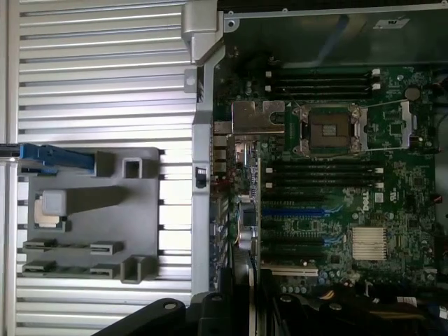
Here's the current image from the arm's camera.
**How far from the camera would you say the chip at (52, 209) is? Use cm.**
approx. 29.5 cm

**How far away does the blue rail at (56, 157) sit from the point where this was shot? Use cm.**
approx. 32.7 cm

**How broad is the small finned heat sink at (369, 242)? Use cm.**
approx. 4.6 cm

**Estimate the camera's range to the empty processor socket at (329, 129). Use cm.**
approx. 39.0 cm

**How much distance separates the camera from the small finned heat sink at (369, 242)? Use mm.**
approx. 372 mm

